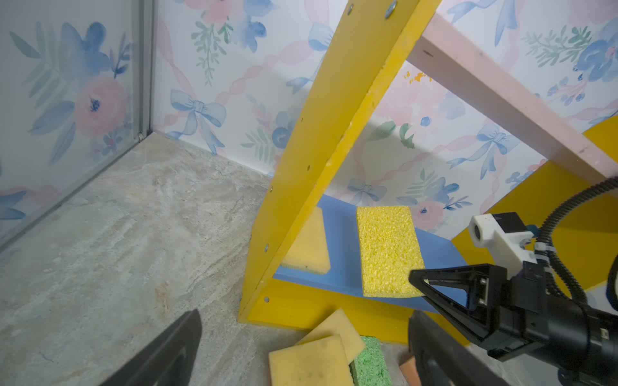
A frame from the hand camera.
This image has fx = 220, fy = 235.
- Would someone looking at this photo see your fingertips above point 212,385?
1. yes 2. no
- 1
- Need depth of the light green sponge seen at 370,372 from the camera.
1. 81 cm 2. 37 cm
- 2
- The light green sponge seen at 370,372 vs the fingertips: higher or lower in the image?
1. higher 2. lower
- 2
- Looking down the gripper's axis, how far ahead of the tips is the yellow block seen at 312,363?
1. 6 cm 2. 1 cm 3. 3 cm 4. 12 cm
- 4
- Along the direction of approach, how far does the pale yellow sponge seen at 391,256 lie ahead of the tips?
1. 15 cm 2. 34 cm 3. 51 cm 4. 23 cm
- 1
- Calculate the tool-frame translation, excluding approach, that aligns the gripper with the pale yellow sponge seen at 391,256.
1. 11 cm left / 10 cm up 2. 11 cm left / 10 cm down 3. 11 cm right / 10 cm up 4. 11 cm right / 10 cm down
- 4
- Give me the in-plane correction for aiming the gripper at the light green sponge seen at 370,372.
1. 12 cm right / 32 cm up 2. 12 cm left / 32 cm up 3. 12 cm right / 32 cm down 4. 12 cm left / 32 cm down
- 3
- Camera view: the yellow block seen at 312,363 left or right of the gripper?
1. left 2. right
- 2
